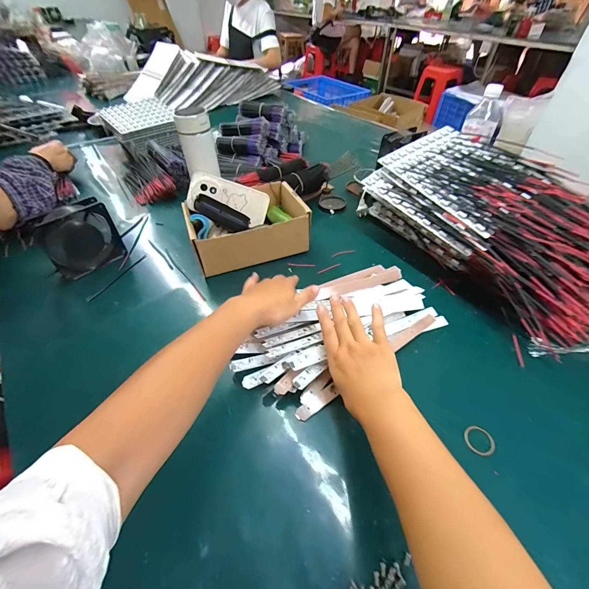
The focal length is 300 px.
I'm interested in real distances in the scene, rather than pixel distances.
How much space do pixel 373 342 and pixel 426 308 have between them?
194 millimetres

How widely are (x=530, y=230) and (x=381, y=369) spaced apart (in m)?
0.356

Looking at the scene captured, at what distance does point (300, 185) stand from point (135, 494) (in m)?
0.649

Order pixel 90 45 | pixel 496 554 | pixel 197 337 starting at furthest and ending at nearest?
pixel 90 45
pixel 197 337
pixel 496 554

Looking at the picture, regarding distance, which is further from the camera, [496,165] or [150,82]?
[150,82]

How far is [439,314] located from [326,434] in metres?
0.291

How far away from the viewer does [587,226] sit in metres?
0.486

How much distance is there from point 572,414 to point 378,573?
0.327m

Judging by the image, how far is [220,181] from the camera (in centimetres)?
63.9

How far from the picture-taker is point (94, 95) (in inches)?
57.12

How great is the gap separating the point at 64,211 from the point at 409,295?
2.074 ft

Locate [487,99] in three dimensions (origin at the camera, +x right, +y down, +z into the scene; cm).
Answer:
(43.6, -44.0, 68.9)

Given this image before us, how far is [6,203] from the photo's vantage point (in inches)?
25.69

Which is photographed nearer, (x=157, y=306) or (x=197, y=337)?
(x=197, y=337)

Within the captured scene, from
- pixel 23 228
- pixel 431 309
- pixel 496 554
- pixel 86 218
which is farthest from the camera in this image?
pixel 23 228

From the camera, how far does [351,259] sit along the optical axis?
2.025 feet

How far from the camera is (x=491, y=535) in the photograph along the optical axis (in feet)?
0.648

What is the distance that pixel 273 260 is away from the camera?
600 millimetres

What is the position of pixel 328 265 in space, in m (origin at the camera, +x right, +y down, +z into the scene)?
(0.068, -0.056, 0.602)

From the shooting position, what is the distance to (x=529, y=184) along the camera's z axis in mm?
535

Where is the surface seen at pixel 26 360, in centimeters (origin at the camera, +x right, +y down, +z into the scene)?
(-39.3, 9.8, 44.8)

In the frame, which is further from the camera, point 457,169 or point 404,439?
point 457,169

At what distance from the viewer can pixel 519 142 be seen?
1866 mm
